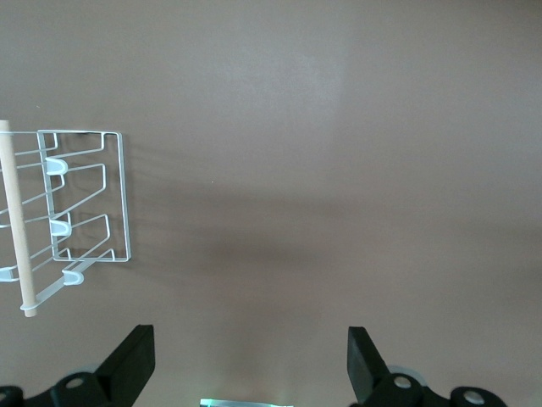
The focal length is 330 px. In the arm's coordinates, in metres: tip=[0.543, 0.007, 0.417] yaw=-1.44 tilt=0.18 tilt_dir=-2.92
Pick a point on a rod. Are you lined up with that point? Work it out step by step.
Rod: pixel (17, 230)
Spot straight below the gripper: (263, 179)
Gap right in the image: about -0.304 m
Gap up in the image: about -0.024 m
Image right, in the arm's axes = (cos(yaw), sin(yaw)) = (cos(-1.44), sin(-1.44)) = (0.130, -0.991)
Image up, in the arm's axes = (-sin(yaw), cos(yaw)) = (0.991, 0.130)
Move = gap right * image right + gap up * image up = -0.304 * (0.130, -0.991) + (-0.024) * (0.991, 0.130) = (-0.063, 0.298) m
Target = tip + move = (0.543, 0.007) + (-0.063, 0.298) = (0.480, 0.305) m
Length of the move = sqrt((-0.063)^2 + 0.298^2) = 0.305 m
Lined up (within 0.02 m)? 0.305 >= 0.02, so no
